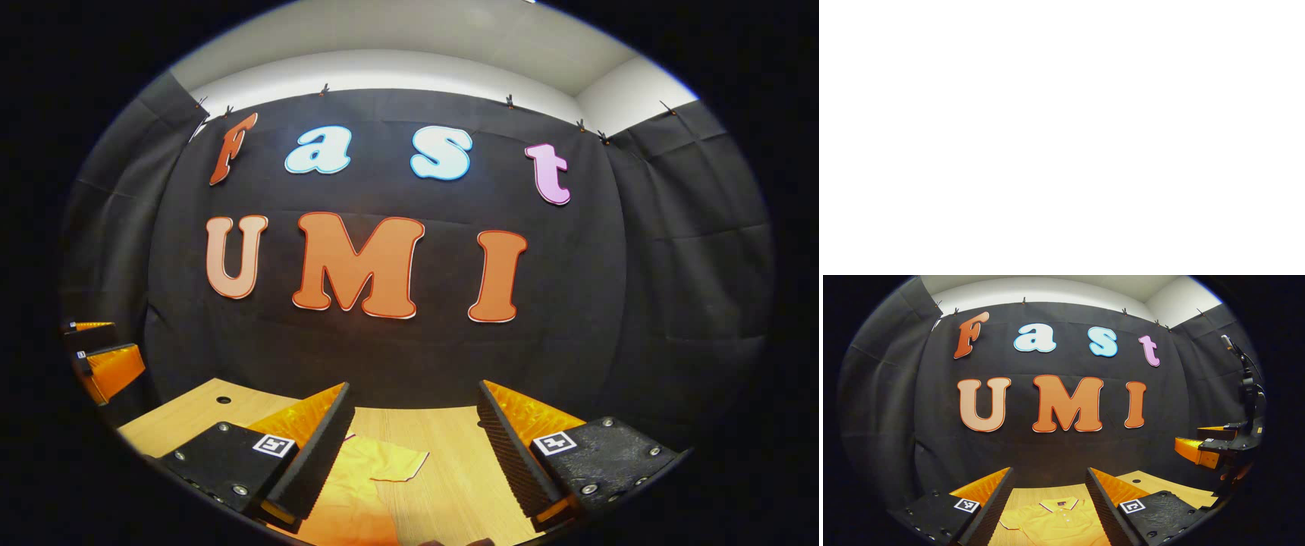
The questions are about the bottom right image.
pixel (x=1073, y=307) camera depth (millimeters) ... 806
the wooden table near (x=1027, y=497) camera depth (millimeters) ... 594
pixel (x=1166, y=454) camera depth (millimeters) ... 875
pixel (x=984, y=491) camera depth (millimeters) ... 86
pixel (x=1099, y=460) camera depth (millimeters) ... 790
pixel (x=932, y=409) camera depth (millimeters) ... 543
